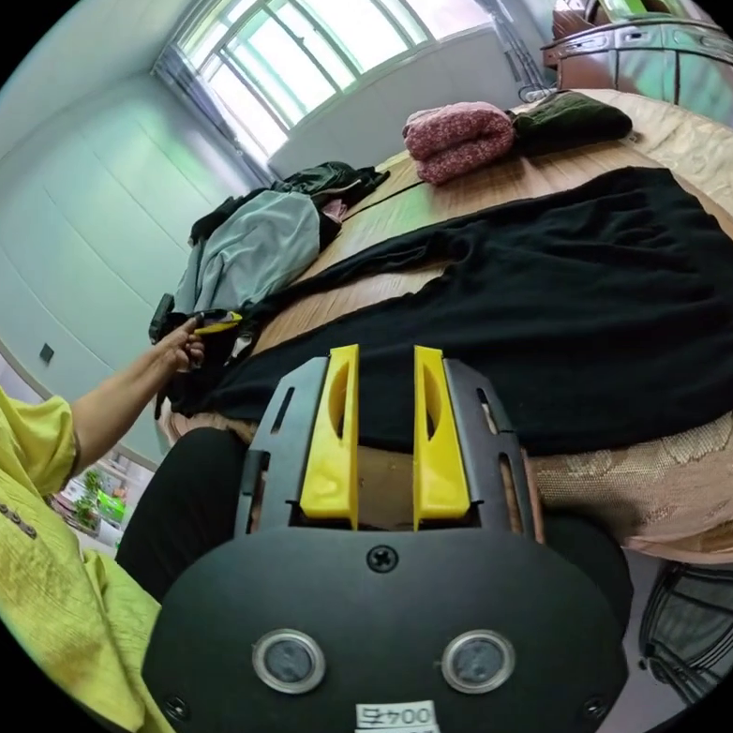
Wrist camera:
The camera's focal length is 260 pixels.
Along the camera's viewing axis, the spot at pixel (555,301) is 0.194 metres out.
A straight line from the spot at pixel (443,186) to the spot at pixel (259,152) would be 2.610 metres long.
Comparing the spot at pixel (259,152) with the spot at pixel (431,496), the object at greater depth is the spot at pixel (259,152).
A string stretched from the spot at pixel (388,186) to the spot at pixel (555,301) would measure 0.895 metres.
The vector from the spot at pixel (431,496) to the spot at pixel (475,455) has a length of 0.019 metres.
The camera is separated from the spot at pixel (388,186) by 0.836 metres.
